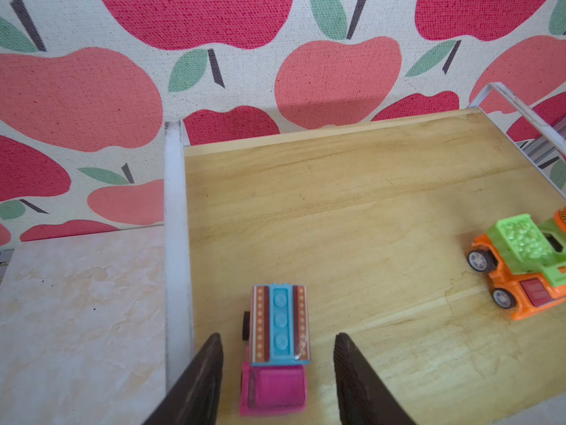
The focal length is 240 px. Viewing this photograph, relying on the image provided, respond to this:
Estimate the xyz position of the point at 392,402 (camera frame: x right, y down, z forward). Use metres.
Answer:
(0.028, 0.046, 0.063)

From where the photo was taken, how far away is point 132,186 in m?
0.416

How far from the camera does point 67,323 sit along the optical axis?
1.352ft

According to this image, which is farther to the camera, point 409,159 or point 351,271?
point 409,159

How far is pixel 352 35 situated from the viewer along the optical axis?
0.967 feet

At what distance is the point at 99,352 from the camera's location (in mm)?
397

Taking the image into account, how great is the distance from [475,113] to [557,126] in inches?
20.04

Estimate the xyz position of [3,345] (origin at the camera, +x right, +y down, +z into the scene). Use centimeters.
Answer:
(-46.2, 20.4, 39.0)

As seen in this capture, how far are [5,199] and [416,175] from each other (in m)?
0.585

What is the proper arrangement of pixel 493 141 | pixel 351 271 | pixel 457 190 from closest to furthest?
1. pixel 351 271
2. pixel 457 190
3. pixel 493 141

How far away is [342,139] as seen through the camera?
20.1cm

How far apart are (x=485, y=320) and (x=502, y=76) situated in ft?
1.466

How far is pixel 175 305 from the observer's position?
107 mm

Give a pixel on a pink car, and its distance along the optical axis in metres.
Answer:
[278, 350], 0.095 metres

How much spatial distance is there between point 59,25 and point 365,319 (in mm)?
359

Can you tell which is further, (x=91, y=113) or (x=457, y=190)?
(x=91, y=113)

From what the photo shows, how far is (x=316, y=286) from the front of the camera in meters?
0.141

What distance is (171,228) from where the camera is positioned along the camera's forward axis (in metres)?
0.124
